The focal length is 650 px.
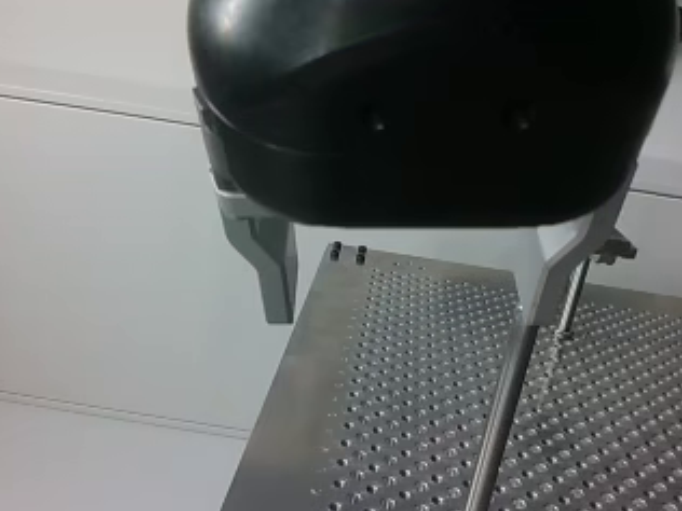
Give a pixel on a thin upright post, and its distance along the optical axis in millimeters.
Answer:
(499,419), 296 millimeters

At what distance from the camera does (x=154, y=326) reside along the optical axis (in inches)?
54.30

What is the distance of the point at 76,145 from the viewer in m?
1.248

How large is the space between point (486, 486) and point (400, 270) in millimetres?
433

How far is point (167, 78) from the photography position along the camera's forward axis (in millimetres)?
1411

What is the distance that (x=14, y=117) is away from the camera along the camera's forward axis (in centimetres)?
124.2

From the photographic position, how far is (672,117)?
1.351m

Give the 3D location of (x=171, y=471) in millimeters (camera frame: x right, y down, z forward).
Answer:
(-344, 439, 1333)

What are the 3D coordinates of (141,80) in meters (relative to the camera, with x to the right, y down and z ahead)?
(-0.422, -0.369, 1.420)

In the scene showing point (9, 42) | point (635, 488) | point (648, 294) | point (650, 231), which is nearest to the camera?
point (635, 488)

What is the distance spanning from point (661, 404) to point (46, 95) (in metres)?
1.138

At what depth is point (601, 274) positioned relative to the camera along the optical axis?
1.238 m

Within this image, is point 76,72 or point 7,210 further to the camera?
point 76,72

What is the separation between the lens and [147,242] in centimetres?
130.8

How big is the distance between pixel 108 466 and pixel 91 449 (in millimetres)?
71

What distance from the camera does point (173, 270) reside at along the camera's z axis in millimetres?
1326

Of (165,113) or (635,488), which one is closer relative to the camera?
(635,488)

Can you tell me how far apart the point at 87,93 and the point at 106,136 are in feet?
0.312
